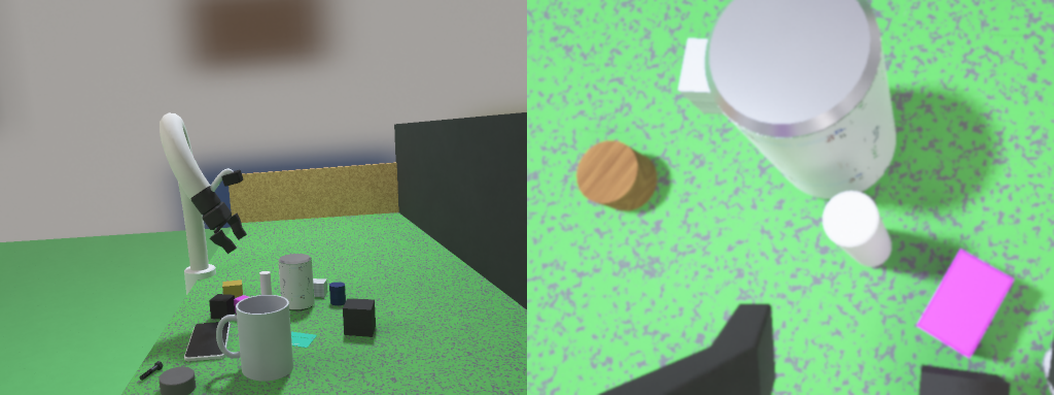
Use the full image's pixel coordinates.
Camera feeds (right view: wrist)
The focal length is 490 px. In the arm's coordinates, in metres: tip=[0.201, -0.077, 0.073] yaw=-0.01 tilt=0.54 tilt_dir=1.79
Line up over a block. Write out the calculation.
Block: at (965, 302)
Spot straight below the gripper: (919, 330)
Error right in the image ≈ 0.023 m
Error up in the image ≈ 0.014 m
Image right, in the arm's axes = (cos(yaw), sin(yaw)) = (cos(-0.01), sin(-0.01)) = (1.000, -0.010)
Image up, in the arm's axes = (-sin(yaw), cos(yaw)) = (0.010, 1.000)
Move = error right * image right + error up * image up = 0.023 * (1.000, -0.010) + 0.014 * (0.010, 1.000) = (0.023, 0.014) m
Target = tip + move = (0.201, -0.077) + (0.023, 0.014) = (0.224, -0.063) m
Length of the move = sqrt(0.023^2 + 0.014^2) = 0.027 m
Lined up before the move (within 0.02 m)? 0.027 >= 0.02, so no
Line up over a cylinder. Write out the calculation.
Cylinder: at (857, 228)
Spot straight below the gripper: (919, 330)
Error right in the image ≈ -0.024 m
Error up in the image ≈ 0.044 m
Image right, in the arm's axes = (cos(yaw), sin(yaw)) = (cos(-0.01), sin(-0.01)) = (1.000, -0.010)
Image up, in the arm's axes = (-sin(yaw), cos(yaw)) = (0.010, 1.000)
Move = error right * image right + error up * image up = -0.024 * (1.000, -0.010) + 0.044 * (0.010, 1.000) = (-0.024, 0.044) m
Target = tip + move = (0.201, -0.077) + (-0.024, 0.044) = (0.177, -0.033) m
Length of the move = sqrt((-0.024)^2 + 0.044^2) = 0.050 m
Lined up before the move (within 0.02 m)? 0.050 >= 0.02, so no
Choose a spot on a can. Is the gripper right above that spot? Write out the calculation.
Can: at (806, 80)
Spot straight below the gripper: (919, 330)
Error right in the image ≈ -0.041 m
Error up in the image ≈ 0.098 m
Image right, in the arm's axes = (cos(yaw), sin(yaw)) = (cos(-0.01), sin(-0.01)) = (1.000, -0.010)
Image up, in the arm's axes = (-sin(yaw), cos(yaw)) = (0.010, 1.000)
Move = error right * image right + error up * image up = -0.041 * (1.000, -0.010) + 0.098 * (0.010, 1.000) = (-0.040, 0.098) m
Target = tip + move = (0.201, -0.077) + (-0.040, 0.098) = (0.161, 0.021) m
Length of the move = sqrt((-0.040)^2 + 0.098^2) = 0.106 m
Lined up (within 0.02 m)? 0.106 >= 0.02, so no
